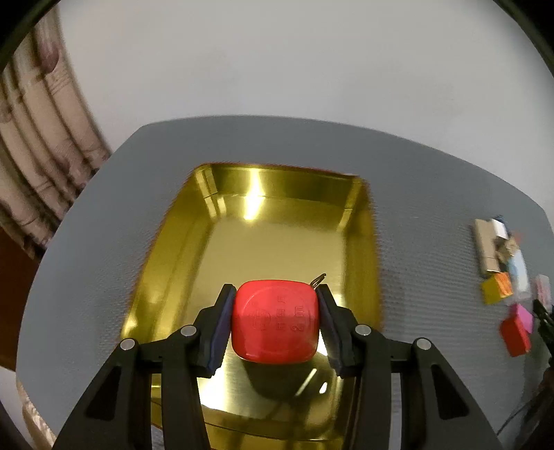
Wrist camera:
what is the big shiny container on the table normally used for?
it's normally used for holding or carrying things.
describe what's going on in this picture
a black two-fingered gripper holds a red object with a short dark stem over a gold tray on a grey table, with some small colorful items off to the right.
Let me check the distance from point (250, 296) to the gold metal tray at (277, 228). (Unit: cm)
approx. 13.4 centimetres
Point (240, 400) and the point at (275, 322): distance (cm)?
approx. 11.3 centimetres
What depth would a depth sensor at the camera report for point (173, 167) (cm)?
approx. 30.8 centimetres
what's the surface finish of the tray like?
smooth and shiny, with reflections
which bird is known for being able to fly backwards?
the hummingbird
